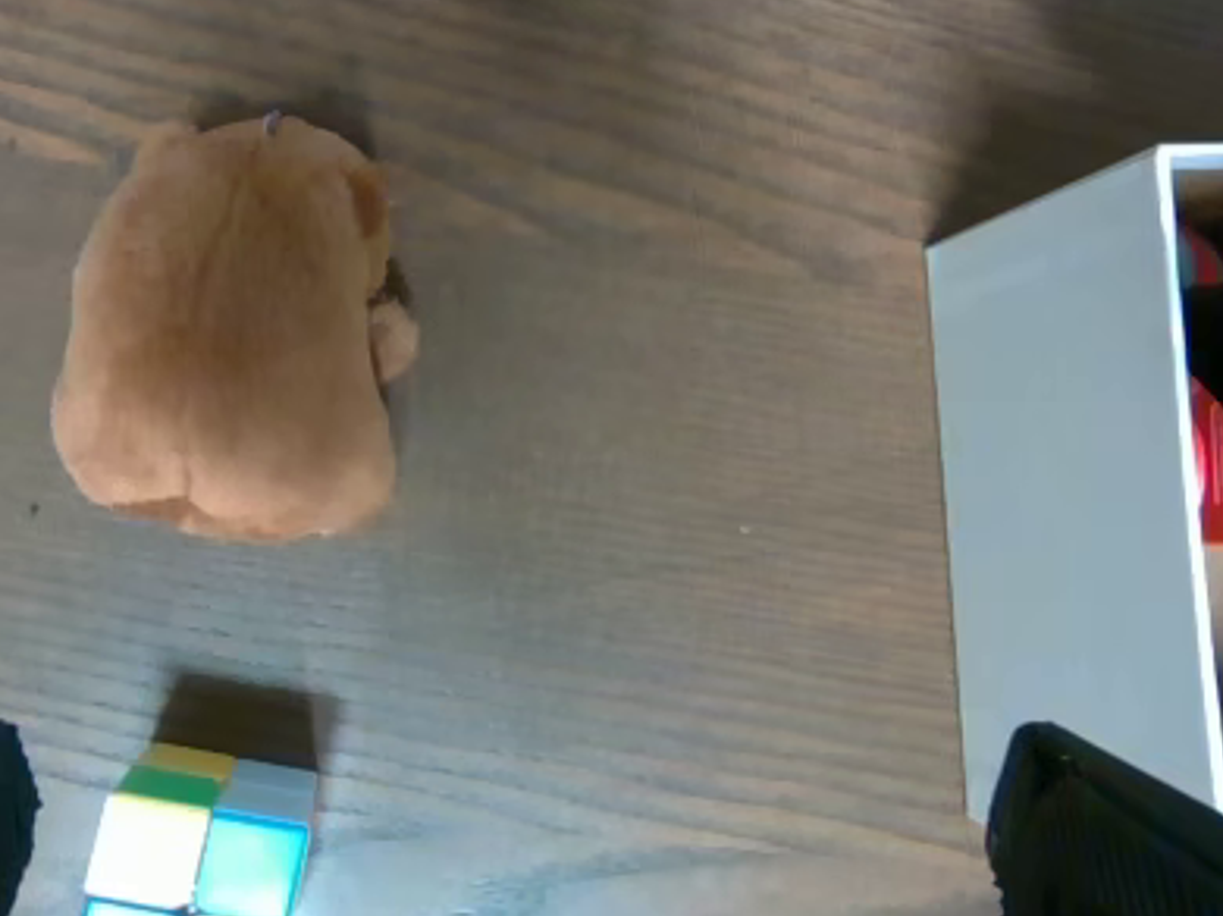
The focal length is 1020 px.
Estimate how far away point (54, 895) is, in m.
0.291
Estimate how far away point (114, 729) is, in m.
0.296
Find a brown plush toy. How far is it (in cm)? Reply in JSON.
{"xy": [230, 324], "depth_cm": 22.6}
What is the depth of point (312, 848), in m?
0.301
